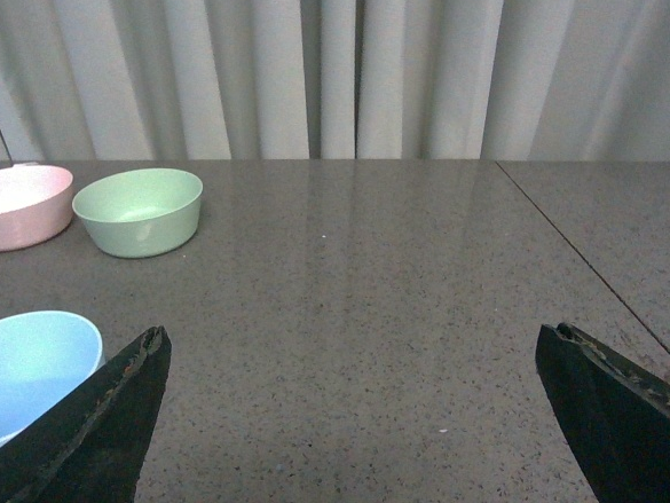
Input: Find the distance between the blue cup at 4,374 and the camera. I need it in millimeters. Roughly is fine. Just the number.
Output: 231
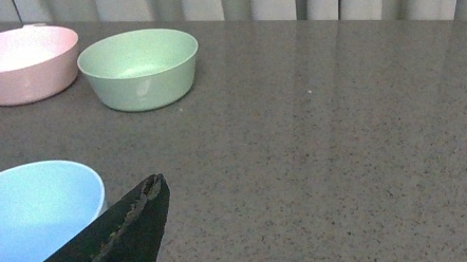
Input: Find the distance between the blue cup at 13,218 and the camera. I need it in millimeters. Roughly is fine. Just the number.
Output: 230
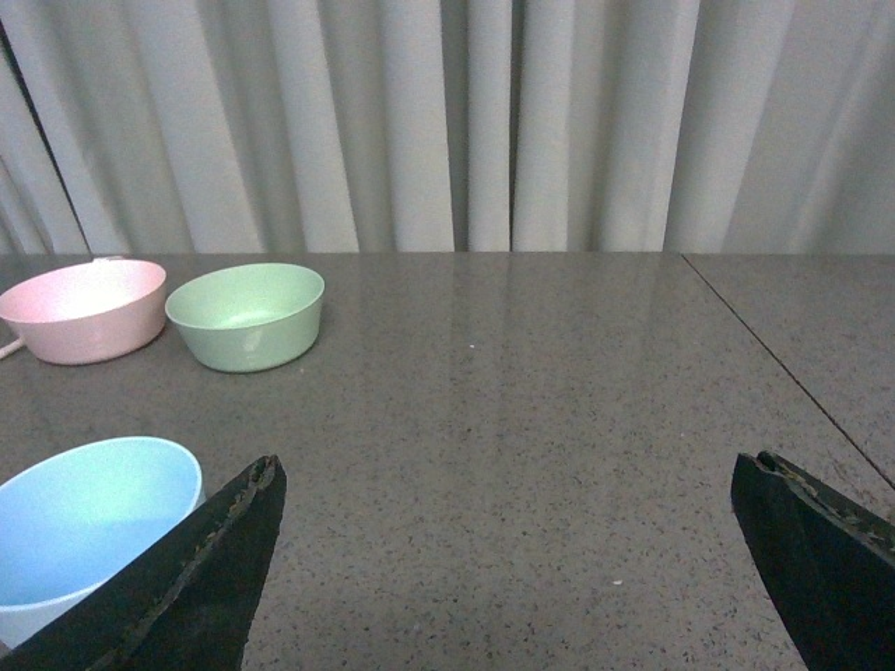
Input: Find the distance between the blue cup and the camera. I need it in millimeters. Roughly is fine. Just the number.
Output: 233
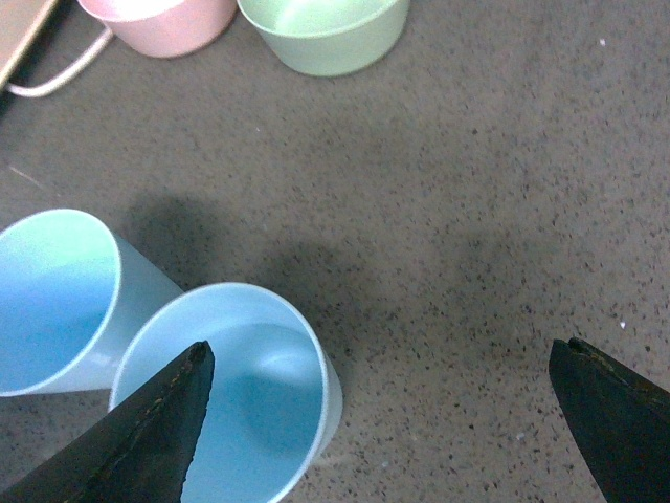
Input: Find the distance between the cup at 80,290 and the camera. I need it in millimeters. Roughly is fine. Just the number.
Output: 218
